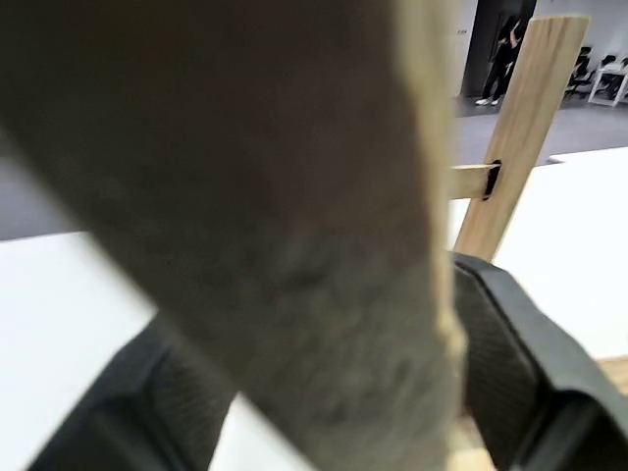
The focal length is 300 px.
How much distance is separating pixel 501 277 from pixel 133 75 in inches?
3.06

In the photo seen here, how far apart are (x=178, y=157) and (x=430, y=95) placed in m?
0.039

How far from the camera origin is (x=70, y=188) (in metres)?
0.046

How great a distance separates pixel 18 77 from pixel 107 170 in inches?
0.78

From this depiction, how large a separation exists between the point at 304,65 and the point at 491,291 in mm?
57

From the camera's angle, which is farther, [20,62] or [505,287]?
[505,287]

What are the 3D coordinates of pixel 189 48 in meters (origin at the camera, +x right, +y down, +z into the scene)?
(-0.018, -0.027, 0.040)

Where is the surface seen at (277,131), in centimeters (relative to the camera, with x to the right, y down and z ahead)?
(-0.7, -1.8, 4.4)

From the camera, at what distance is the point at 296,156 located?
1.81 inches

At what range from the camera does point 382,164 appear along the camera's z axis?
4.8 centimetres

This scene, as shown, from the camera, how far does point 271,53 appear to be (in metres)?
0.041

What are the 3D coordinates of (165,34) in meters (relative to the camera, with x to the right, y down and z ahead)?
(-0.021, -0.029, 0.040)

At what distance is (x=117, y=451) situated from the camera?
0.050 metres

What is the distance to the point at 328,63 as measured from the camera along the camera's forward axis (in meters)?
0.042

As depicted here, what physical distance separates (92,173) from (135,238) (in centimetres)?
1.1

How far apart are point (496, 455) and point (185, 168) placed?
0.084 m

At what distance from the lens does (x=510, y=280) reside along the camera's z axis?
66 millimetres

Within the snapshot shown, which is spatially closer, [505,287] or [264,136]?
[264,136]

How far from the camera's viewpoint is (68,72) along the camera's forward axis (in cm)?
4.1

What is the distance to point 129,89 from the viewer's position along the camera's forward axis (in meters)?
0.042
